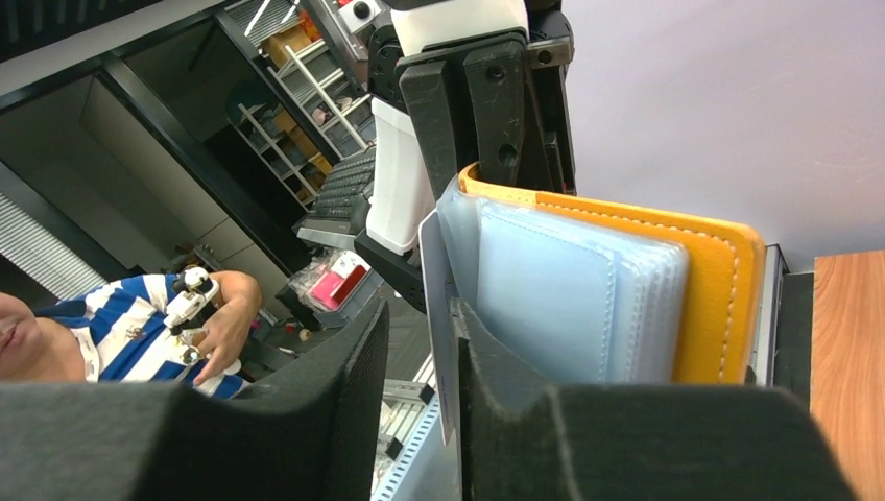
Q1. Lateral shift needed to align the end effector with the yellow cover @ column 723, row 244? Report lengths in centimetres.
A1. 7.2 centimetres to the right

